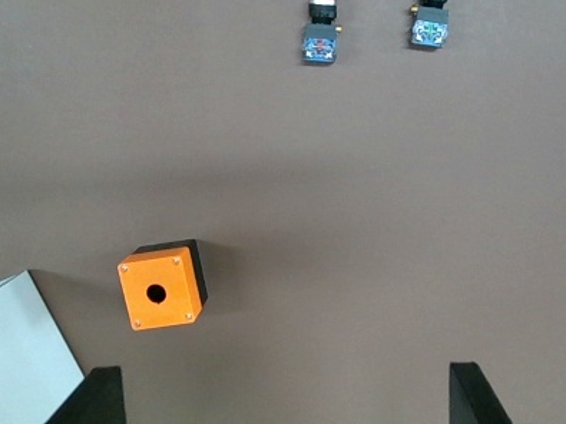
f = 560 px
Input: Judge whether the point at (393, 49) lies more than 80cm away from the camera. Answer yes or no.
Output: No.
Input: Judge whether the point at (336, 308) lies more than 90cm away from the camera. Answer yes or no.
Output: No.
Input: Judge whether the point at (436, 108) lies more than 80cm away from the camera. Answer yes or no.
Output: No.
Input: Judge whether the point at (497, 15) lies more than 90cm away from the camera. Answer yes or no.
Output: No.
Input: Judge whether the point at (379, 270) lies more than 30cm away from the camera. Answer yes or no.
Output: Yes.
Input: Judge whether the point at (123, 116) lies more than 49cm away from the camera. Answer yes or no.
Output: Yes.
